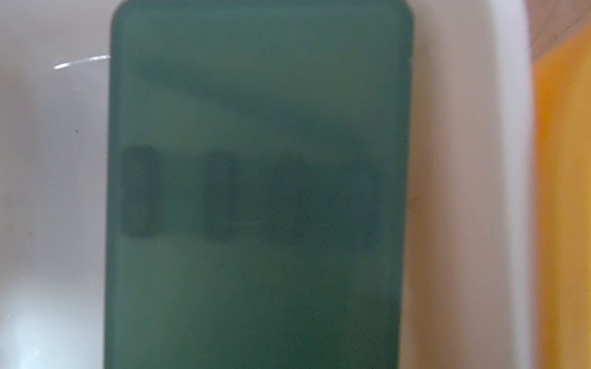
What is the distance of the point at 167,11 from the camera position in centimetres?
7.0

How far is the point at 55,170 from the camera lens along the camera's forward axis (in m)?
0.108

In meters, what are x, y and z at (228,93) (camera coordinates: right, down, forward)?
(-0.015, -0.018, 0.070)

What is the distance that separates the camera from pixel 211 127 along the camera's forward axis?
6.9 centimetres

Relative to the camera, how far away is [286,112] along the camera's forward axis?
71 mm

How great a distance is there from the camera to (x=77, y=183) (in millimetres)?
109

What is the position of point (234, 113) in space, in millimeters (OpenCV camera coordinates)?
(-13, -14, 70)

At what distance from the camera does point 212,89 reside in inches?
2.75

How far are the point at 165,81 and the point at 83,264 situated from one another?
0.083m

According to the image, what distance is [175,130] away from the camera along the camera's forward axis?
6.8cm

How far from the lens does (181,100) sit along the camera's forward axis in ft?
0.226

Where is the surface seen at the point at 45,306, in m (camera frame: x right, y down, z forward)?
(-0.097, 0.044, 0.111)

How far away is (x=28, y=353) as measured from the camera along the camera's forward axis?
110 mm
